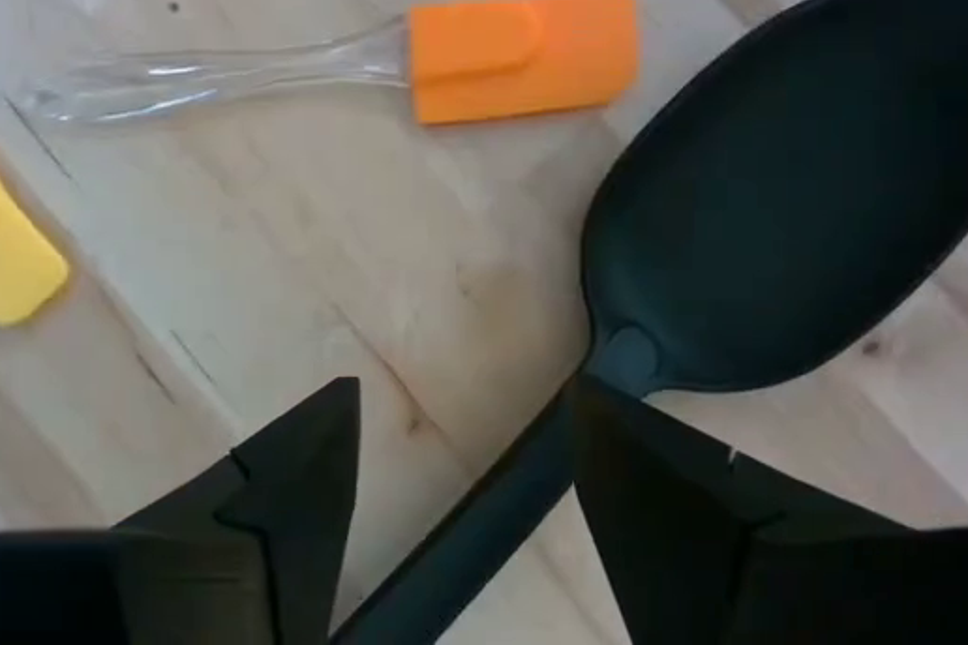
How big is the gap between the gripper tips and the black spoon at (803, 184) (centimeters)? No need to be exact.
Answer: 10 centimeters.
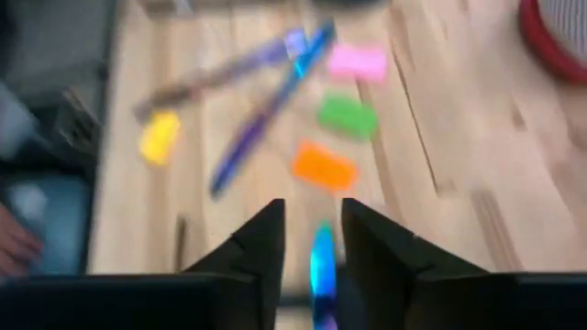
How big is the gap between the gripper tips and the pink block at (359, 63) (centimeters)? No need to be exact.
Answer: 25 centimeters.
